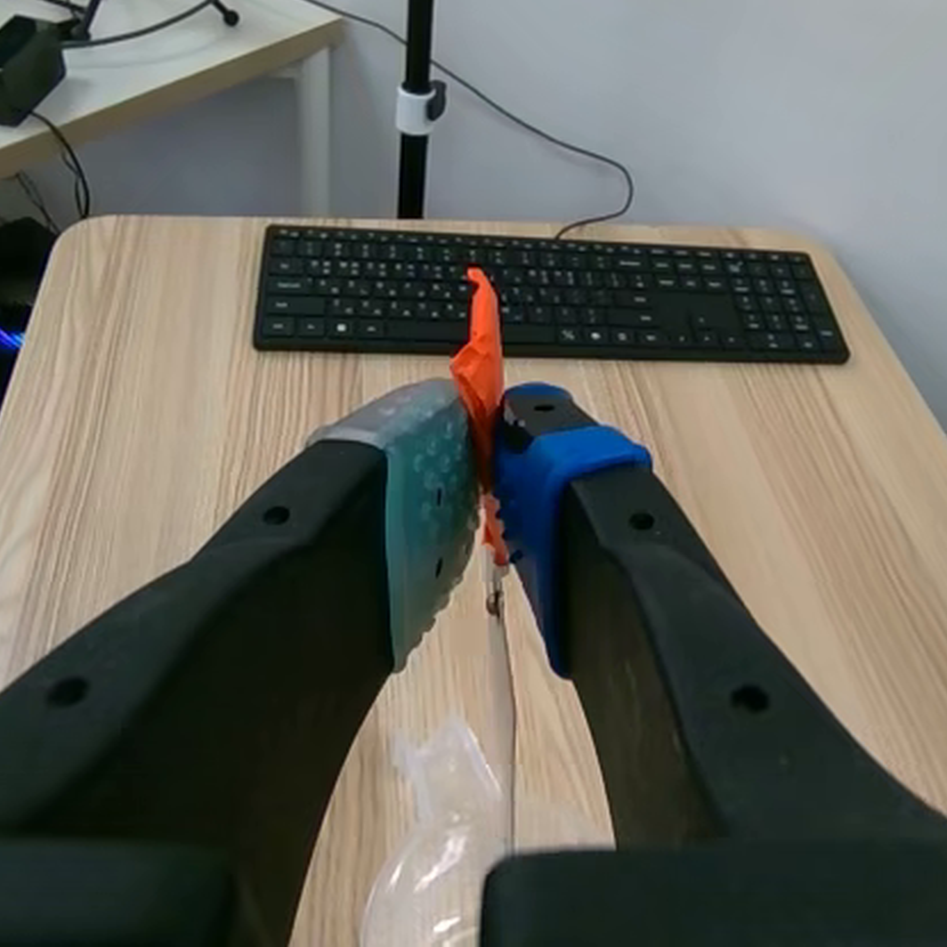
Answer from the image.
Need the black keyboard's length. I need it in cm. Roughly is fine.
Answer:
41 cm
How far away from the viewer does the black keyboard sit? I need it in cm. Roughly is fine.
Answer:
60 cm
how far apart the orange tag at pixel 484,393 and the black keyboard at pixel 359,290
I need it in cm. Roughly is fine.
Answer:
50 cm
